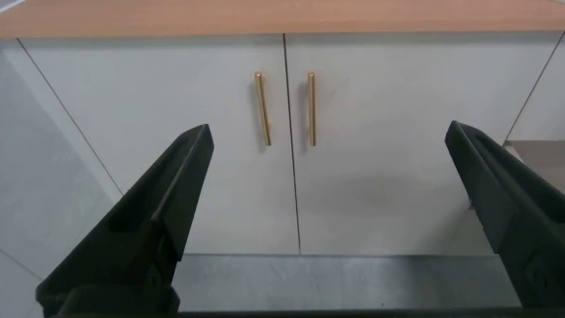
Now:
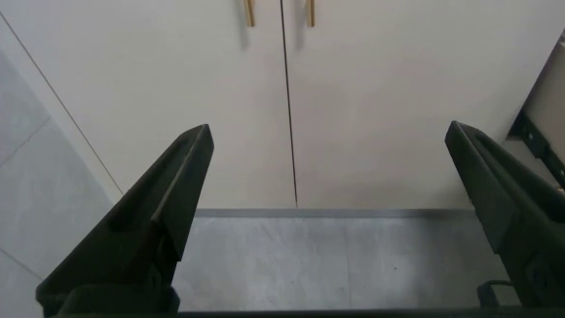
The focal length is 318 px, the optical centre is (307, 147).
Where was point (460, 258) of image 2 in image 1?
[437, 295]
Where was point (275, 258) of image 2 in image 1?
[281, 293]
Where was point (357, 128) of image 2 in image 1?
[350, 201]
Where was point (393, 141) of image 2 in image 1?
[378, 210]
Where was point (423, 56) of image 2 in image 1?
[400, 157]
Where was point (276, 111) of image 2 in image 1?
[284, 190]
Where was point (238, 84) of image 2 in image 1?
[255, 173]
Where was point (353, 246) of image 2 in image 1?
[347, 283]
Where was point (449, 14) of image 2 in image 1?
[418, 132]
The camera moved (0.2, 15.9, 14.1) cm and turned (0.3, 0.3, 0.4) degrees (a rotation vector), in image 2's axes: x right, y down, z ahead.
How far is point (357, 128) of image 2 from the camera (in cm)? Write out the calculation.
Same point in image 1: (350, 201)
Lens distortion: small
Without the rotation = (350, 201) rotated by (-0.3, -0.3, -0.4) degrees = (349, 202)
Shift in y = 202 - 128 = 74 px
Pixels from centre = 202 - 147 = 55 px
Depth = (focal length * move down - pixels from centre * move ahead) / shift = (318 * 15.9 - 55 * 14.1) / 74 = (5056.2 - 775.5) / 74 = 4280.7 / 74 = 57.8 cm
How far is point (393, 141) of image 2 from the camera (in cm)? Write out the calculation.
Same point in image 1: (378, 210)
Lens distortion: small
Without the rotation = (378, 210) rotated by (-0.3, -0.3, -0.4) degrees = (377, 211)
Shift in y = 211 - 141 = 70 px
Pixels from centre = 211 - 147 = 64 px
Depth = (focal length * move down - pixels from centre * move ahead) / shift = (318 * 15.9 - 64 * 14.1) / 70 = (5056.2 - 902.4) / 70 = 4153.8 / 70 = 59.3 cm
